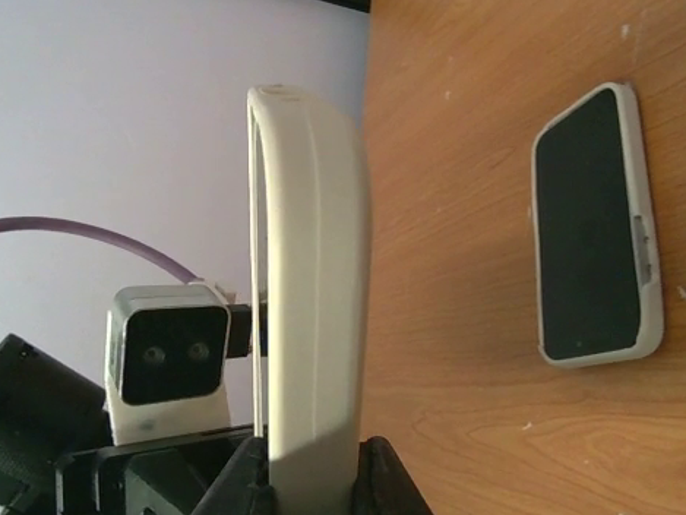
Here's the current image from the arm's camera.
1. Would the spot at 452,277 be farther from the viewpoint than the spot at 84,148?
No.
2. Need depth of the spot at 303,363 from the camera. I need it in centimetres.
6.9 centimetres.
3. between the spot at 68,340 and the spot at 400,287 which is further from camera
The spot at 68,340.
4. The spot at 395,343 and the spot at 51,439: which of them is farther from the lens?
The spot at 395,343.
5. Can you measure the spot at 84,148 to the spot at 68,340, in centimetres?
23.9 centimetres.
6. The spot at 395,343 to the spot at 400,287, how far, in centimetres?
5.4 centimetres.
